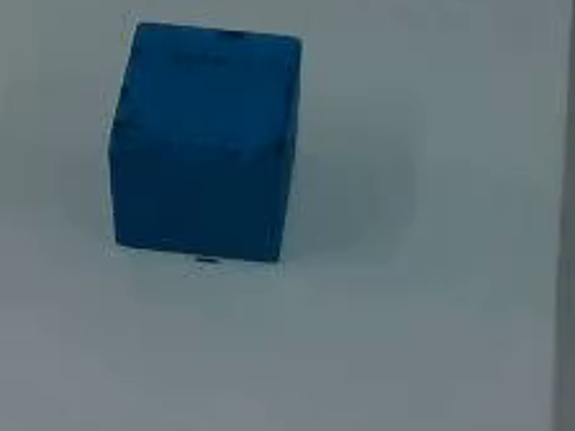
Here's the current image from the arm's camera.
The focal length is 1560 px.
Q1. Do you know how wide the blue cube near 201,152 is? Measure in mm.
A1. 51 mm.

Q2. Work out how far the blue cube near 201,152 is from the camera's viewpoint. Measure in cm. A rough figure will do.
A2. 43 cm.

